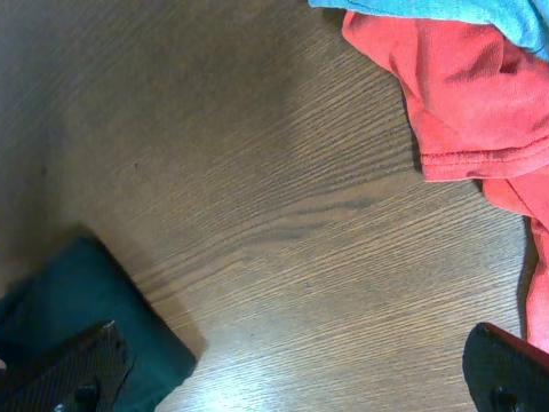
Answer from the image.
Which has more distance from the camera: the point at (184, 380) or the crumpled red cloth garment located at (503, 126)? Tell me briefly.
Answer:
the point at (184, 380)
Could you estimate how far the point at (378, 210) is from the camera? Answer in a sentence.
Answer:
I'd say 0.22 metres.
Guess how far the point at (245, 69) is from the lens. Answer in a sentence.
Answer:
It's roughly 0.24 metres from the lens.
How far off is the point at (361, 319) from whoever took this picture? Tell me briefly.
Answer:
Around 0.25 metres.
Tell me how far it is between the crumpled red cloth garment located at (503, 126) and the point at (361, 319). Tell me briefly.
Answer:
About 0.15 metres, straight-line.
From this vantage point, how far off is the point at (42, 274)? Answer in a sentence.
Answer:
The camera is 0.34 metres from the point at (42, 274).
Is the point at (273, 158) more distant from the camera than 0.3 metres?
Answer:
No.
